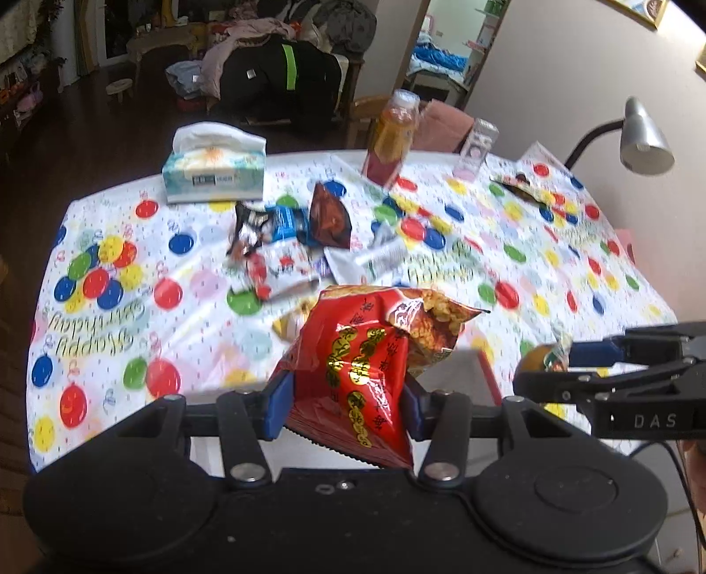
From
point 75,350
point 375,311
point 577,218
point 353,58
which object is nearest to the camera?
point 375,311

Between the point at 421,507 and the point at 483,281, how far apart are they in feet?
1.65

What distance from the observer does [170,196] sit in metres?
0.45

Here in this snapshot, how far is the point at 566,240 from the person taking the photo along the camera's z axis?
634mm

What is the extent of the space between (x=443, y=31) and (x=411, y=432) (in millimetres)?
5397

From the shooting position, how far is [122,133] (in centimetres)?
169.7

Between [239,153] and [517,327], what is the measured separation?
19.89 inches

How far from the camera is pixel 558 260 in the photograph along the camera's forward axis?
1.918 ft

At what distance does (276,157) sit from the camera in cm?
58.2

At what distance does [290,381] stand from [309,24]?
246.4 centimetres

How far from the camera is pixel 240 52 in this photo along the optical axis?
134.3cm

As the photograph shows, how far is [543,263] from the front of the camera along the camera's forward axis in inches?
22.39

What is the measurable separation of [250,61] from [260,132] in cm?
51.5

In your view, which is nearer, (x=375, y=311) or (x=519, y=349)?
(x=375, y=311)

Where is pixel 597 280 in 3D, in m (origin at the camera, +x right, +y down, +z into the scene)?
(0.570, -0.045, 0.588)

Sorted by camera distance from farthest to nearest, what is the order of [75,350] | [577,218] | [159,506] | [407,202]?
[577,218]
[407,202]
[75,350]
[159,506]

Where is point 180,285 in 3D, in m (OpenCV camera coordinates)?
(-0.216, -0.019, 0.388)

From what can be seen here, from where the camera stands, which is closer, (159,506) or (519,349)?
(159,506)

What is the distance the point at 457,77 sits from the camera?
2.71 meters

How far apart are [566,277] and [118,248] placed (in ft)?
2.64

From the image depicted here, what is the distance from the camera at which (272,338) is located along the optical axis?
0.38m

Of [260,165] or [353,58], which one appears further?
[353,58]

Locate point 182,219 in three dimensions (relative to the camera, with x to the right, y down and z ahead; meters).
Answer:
(-0.252, -0.124, 0.451)
